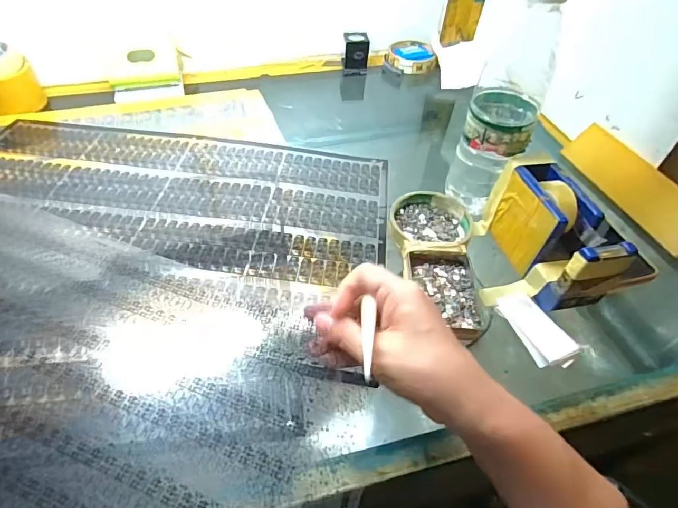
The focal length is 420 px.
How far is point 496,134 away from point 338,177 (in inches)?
7.19

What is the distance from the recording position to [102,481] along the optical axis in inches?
10.69

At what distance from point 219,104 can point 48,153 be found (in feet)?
0.770

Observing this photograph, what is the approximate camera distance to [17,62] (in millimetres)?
553

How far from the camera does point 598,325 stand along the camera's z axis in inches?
23.48

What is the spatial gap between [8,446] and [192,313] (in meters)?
0.154

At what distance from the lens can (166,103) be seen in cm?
61.6

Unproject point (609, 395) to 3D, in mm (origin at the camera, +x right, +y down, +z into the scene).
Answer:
(217, 114, 355)

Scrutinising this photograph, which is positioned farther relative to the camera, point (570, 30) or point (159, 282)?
point (570, 30)

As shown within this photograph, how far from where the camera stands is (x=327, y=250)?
16.47 inches

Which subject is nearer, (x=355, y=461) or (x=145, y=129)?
(x=355, y=461)

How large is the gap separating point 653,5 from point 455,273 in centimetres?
36.7

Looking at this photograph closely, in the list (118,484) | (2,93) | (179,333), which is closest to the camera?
(118,484)

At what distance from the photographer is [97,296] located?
1.183 ft

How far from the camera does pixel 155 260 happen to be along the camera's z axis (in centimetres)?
39.1

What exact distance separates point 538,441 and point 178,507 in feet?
0.742

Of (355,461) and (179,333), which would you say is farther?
(179,333)

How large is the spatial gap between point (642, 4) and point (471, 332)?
422mm

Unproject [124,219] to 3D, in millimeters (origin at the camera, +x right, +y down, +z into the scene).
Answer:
(-227, -37, 430)

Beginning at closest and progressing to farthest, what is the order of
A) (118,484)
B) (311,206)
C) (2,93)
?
1. (118,484)
2. (311,206)
3. (2,93)

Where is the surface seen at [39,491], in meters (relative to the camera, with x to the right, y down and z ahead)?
(-0.197, 0.156, 0.263)

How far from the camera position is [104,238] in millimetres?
408

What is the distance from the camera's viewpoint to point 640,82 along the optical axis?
1.646 feet
